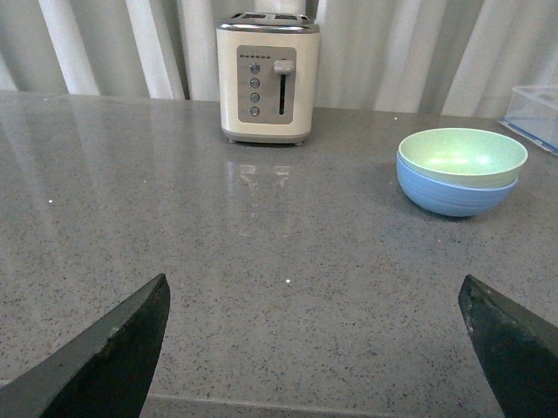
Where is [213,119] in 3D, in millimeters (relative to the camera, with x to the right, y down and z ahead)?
(-136, -196, 720)

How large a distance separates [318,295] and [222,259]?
0.100 m

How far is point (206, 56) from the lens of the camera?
748mm

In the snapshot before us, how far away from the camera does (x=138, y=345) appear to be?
8.1cm

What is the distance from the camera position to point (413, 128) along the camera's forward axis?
71.6 cm

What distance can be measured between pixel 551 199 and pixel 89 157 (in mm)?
672

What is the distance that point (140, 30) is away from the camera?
2.393ft

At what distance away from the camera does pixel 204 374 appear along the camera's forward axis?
9.22 inches

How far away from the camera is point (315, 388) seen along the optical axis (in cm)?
22.8

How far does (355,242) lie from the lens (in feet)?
1.210

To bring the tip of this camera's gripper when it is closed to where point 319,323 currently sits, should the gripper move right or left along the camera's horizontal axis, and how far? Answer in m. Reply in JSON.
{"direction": "right", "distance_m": 0.023}

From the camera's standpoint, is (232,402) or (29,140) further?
(29,140)

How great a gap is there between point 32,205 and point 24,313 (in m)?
0.191

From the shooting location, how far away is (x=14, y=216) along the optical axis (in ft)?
1.276

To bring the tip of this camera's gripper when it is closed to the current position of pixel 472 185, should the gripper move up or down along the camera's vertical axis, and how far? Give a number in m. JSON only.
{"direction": "up", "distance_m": 0.051}

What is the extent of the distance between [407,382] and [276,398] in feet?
0.293

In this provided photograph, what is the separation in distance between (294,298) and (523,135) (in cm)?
65.1

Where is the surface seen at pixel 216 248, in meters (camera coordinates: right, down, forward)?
(-0.063, 0.035, 0.352)

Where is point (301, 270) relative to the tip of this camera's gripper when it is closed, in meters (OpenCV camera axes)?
(0.012, 0.032, 0.227)

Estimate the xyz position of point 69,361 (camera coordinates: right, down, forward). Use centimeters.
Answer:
(-4.0, 2.8, 6.5)

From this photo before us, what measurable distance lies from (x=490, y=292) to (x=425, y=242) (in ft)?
0.987

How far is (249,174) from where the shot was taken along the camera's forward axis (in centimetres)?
50.3

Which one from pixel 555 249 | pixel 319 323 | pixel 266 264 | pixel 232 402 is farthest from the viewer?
pixel 555 249

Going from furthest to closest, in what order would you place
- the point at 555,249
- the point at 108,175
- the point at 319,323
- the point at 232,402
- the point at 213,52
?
the point at 213,52 → the point at 108,175 → the point at 555,249 → the point at 319,323 → the point at 232,402

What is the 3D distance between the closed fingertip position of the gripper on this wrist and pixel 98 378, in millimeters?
57

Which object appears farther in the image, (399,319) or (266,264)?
(266,264)

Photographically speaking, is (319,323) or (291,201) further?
(291,201)
